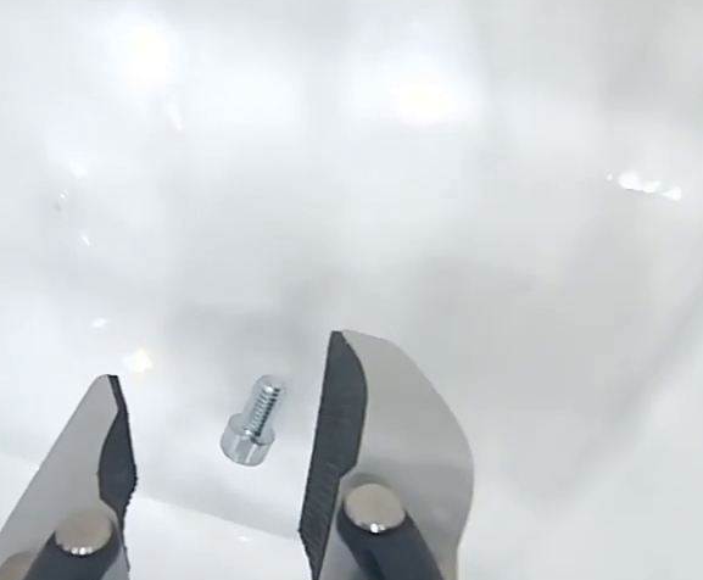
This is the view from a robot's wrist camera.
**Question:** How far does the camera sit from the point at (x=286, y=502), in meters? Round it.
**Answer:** 0.17 m

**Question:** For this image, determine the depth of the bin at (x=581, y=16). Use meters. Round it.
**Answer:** 0.11 m

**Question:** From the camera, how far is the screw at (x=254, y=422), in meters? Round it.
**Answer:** 0.16 m

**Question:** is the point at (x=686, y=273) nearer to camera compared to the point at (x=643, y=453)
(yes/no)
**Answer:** yes

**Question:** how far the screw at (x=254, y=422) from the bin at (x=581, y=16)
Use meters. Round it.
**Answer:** 0.12 m

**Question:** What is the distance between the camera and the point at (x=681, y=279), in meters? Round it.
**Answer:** 0.13 m

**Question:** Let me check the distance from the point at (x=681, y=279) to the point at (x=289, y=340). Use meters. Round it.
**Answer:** 0.09 m

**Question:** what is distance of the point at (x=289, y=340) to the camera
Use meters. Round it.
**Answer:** 0.15 m

